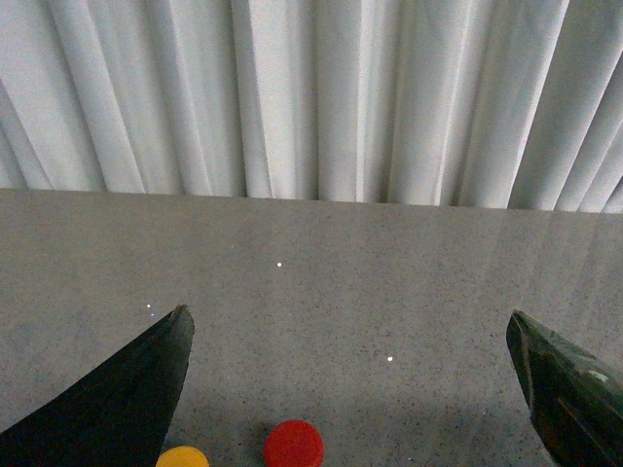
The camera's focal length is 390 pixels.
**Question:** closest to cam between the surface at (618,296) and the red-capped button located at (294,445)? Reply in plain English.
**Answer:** Out of the surface at (618,296) and the red-capped button located at (294,445), closest to the camera is the red-capped button located at (294,445).

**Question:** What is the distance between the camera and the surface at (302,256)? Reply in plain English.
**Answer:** From the look of it, the surface at (302,256) is 54.5 centimetres from the camera.

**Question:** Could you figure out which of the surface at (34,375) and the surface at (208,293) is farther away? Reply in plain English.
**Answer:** Between the surface at (34,375) and the surface at (208,293), the object deeper in the scene is the surface at (208,293).

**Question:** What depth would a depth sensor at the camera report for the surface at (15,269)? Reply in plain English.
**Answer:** The surface at (15,269) sits 51.3 centimetres from the camera.

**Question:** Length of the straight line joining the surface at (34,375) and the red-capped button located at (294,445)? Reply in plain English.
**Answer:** The real-world distance between the surface at (34,375) and the red-capped button located at (294,445) is approximately 28.0 centimetres.

